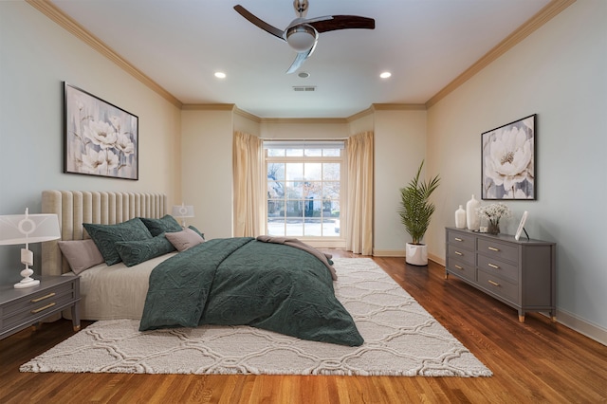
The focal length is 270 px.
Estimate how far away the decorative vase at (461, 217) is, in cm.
356.4
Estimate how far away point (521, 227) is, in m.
2.541
